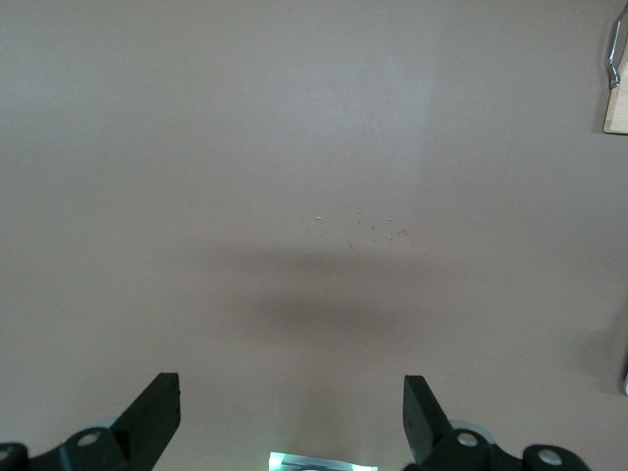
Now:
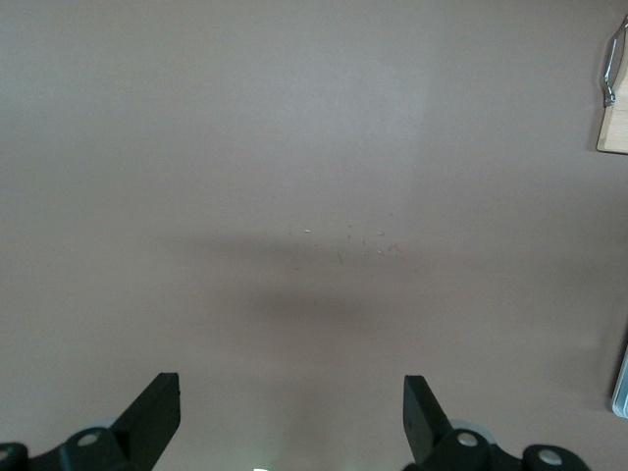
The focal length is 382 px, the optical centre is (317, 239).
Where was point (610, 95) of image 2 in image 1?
[615, 76]
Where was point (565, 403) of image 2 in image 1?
[577, 387]
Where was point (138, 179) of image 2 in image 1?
[156, 170]
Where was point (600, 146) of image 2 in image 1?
[606, 128]
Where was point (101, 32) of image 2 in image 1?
[121, 32]
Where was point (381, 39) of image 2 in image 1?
[386, 30]
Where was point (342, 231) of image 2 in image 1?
[352, 217]
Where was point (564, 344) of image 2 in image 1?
[575, 327]
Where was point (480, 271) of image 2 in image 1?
[488, 254]
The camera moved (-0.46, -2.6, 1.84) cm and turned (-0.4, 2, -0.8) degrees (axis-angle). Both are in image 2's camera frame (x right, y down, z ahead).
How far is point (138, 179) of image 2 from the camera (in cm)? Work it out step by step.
Same point in image 1: (156, 170)
Lens distortion: small
With the camera's turn undone = (156, 170) rotated by (0.4, -2, 0.8) degrees = (141, 164)
Disparity in y = 164 − 179 = -15 px
Pixels from centre = 164 − 239 = -75 px
Depth = (focal length × move down − pixels from centre × move ahead) ÷ disparity = (382 × (-2.6) − (-75) × 1.84) ÷ (-15) = (-993.2 − (-138)) ÷ (-15) = -855.2 ÷ (-15) = 57.0 cm
